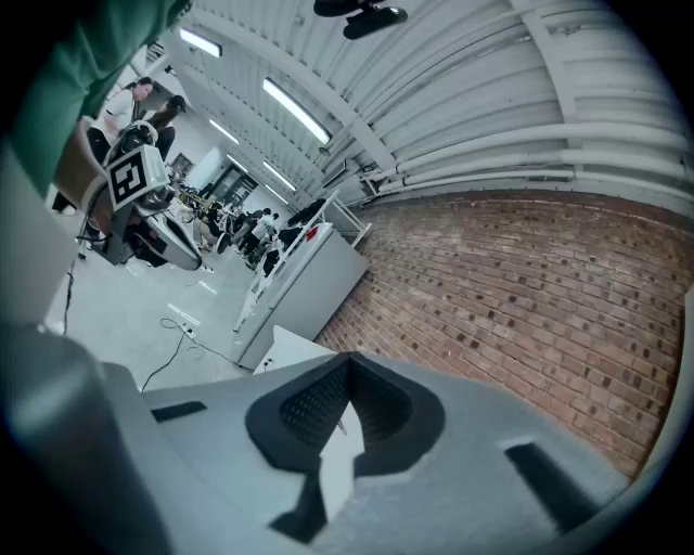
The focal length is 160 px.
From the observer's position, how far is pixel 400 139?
60.49 inches

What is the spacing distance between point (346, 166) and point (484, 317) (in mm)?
2558

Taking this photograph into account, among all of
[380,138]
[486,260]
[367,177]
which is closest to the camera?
[486,260]

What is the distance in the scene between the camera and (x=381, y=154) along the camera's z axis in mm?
1813

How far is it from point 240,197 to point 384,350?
617.8 cm

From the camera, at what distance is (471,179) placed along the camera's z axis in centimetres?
103.6

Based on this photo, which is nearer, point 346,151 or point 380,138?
point 380,138

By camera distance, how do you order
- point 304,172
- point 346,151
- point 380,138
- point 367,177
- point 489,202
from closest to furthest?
point 489,202
point 380,138
point 367,177
point 346,151
point 304,172

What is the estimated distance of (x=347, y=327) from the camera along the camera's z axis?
4.520ft

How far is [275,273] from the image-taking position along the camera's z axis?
5.329 ft

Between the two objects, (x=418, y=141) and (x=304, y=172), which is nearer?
(x=418, y=141)

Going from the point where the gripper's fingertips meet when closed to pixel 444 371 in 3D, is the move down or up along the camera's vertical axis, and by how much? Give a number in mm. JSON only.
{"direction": "down", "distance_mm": 426}

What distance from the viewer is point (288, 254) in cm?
165.8

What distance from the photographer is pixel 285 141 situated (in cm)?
289.8

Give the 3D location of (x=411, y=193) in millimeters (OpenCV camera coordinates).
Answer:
(805, -1043, 1887)

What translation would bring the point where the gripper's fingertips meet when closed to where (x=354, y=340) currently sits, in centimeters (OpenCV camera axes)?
(5.3, 46.4, 112.9)

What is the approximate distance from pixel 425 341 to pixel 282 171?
18.038 feet

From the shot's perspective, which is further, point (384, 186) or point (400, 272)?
point (384, 186)

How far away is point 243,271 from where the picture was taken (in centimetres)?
329.2

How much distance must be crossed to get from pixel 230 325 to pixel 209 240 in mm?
2226

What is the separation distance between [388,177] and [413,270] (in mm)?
1310

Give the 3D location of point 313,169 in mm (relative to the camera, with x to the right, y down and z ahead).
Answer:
(-779, -2404, 3314)

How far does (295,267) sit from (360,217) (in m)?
1.751

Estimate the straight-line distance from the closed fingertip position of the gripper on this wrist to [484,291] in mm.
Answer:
982

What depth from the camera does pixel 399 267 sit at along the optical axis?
1.339m

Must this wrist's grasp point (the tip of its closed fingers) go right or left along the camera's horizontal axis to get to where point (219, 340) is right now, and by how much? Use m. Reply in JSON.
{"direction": "left", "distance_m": 1.340}

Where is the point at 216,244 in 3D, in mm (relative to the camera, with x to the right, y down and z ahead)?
(-2761, -647, 2867)
